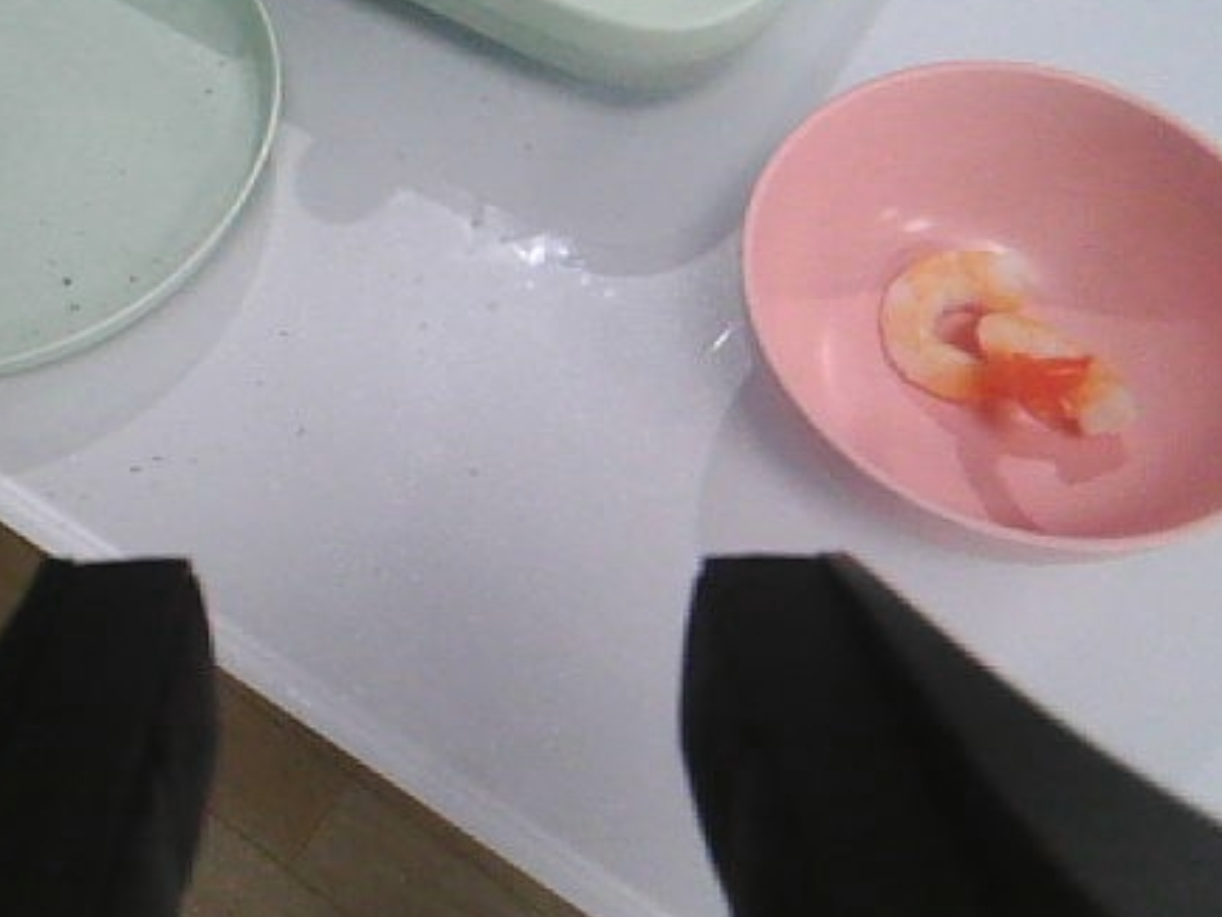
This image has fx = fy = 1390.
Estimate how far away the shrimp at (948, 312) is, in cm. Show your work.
Real span ~ 4.1 cm
Edges: (918, 384), (975, 249)
Span in the image = sqrt((975 - 918)**2 + (384 - 249)**2) = 147 px
Distance from the camera = focal length * real span / span in the image = 1390 * 4.1 / 147 = 38.8 cm
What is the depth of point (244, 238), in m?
0.412
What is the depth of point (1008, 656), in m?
0.346
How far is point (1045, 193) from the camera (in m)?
0.377
